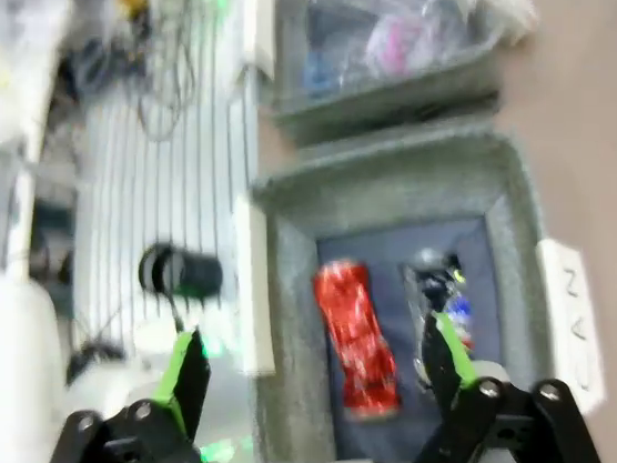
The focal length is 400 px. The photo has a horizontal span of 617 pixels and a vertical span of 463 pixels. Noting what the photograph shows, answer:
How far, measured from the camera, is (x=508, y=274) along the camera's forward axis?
1.060ft

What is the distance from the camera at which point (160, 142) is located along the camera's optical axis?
688 millimetres

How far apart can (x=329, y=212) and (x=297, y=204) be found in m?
0.030

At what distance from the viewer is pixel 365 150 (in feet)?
0.978

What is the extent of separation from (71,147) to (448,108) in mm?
790

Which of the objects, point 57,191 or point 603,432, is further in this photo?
point 57,191

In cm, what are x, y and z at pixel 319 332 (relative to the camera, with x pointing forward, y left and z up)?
(36.7, -1.0, -9.4)

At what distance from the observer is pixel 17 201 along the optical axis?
67.1 centimetres

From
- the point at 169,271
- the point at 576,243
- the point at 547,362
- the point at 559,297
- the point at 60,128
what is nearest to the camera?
the point at 559,297

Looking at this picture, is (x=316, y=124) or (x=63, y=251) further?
(x=63, y=251)

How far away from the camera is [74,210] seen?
0.744 metres

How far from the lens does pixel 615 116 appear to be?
1.047 feet

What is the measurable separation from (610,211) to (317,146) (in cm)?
30.2

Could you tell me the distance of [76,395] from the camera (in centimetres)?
29.2

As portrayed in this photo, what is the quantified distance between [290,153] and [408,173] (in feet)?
0.494

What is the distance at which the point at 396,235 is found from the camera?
37.0 cm

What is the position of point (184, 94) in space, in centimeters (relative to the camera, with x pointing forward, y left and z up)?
(67.6, 22.1, 24.6)

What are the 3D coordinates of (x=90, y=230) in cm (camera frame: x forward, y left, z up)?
(72.2, 43.2, 0.3)

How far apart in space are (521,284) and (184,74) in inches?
25.42

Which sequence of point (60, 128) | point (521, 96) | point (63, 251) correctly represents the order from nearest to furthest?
point (521, 96) < point (63, 251) < point (60, 128)

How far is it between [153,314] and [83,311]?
20.5cm

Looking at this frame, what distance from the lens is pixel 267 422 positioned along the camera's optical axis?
292 millimetres

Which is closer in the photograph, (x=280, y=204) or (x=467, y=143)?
(x=467, y=143)
